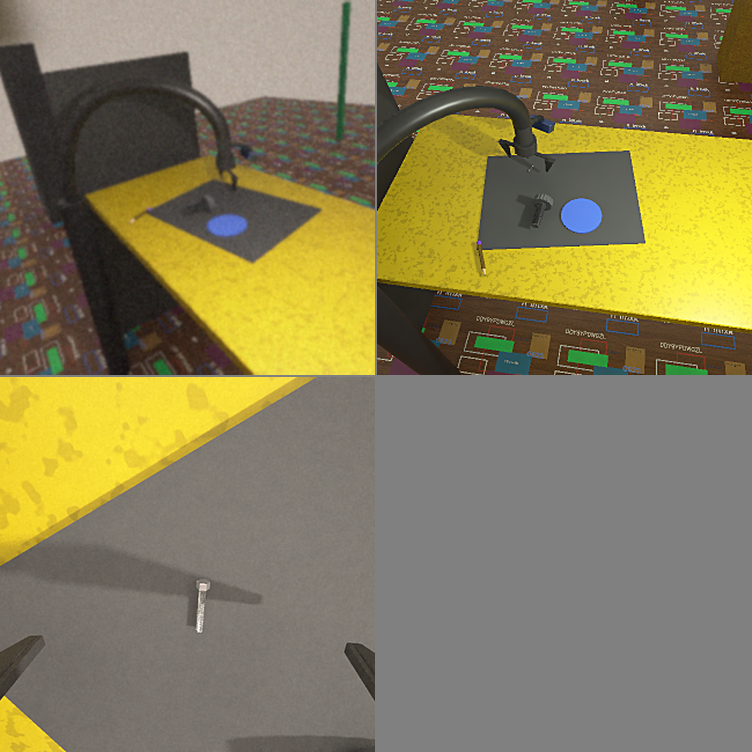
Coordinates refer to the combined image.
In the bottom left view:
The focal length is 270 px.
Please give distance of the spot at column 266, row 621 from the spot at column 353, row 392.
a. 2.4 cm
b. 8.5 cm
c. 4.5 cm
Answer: b. 8.5 cm
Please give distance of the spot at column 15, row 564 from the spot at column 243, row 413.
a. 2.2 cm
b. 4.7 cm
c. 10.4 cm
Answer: c. 10.4 cm
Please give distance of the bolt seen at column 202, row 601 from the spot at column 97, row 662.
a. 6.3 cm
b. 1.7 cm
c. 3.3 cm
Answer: a. 6.3 cm
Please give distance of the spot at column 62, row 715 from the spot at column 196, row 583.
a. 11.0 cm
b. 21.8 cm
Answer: a. 11.0 cm
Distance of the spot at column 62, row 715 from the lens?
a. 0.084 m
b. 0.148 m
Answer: b. 0.148 m
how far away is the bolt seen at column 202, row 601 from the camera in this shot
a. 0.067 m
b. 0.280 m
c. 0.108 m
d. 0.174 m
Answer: c. 0.108 m
